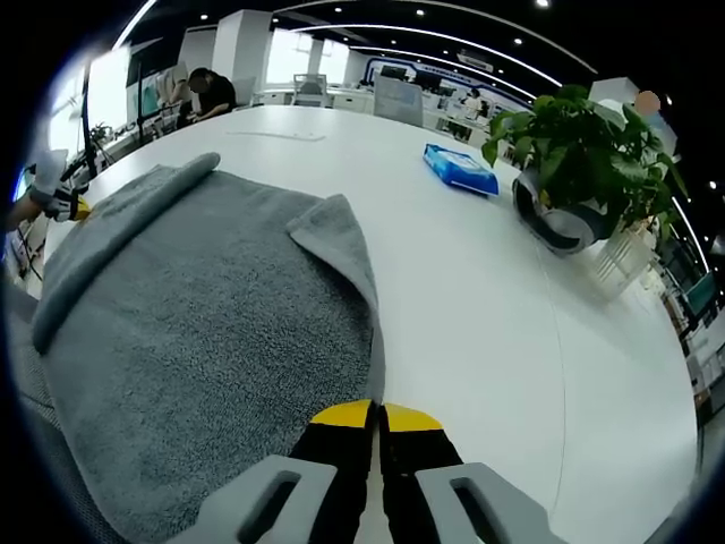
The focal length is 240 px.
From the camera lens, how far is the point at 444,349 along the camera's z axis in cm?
14.6

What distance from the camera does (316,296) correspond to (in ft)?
0.51

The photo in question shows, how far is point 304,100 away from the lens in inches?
83.30

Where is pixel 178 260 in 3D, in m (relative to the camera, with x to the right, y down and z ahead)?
(-0.162, -0.025, 0.152)

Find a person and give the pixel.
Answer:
(210, 91)

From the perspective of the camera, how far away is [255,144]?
376mm

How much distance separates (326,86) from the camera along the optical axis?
6.594ft

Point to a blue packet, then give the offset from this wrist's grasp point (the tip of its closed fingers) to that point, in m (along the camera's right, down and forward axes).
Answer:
(462, 168), offset (0.143, -0.261, 0.219)

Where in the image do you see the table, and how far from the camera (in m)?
[499,340], 0.158 m

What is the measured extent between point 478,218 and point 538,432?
0.27 m

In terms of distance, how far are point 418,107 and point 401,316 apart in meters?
1.91

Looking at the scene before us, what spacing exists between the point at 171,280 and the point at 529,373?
0.28 meters

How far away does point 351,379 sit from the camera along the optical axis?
12.0 centimetres

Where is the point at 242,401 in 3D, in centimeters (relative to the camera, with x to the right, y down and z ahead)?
(-6.6, 5.7, 10.0)

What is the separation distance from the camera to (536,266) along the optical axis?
24.4 cm

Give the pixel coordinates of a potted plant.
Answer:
(578, 159)

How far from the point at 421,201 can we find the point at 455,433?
263 mm

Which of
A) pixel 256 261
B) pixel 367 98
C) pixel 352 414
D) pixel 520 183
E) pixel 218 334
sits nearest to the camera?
pixel 352 414

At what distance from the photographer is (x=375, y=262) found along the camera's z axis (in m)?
0.19

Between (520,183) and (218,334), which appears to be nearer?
(218,334)

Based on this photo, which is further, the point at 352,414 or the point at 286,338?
the point at 286,338
